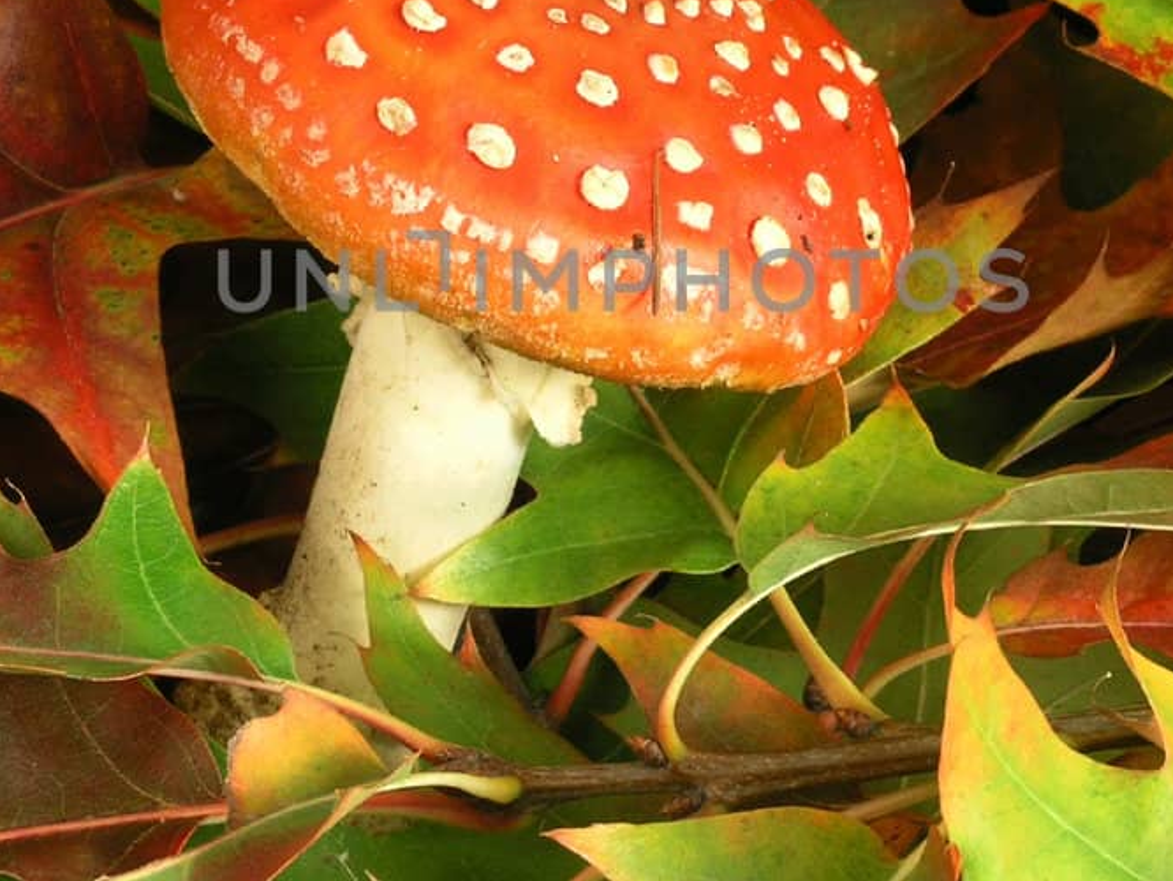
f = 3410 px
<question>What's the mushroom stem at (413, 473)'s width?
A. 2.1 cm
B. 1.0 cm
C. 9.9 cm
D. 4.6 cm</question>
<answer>A</answer>
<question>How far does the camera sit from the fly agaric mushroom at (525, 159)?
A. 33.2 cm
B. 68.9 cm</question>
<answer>A</answer>
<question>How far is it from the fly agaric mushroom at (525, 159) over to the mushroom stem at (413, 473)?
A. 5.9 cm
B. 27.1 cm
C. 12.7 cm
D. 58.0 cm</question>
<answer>A</answer>
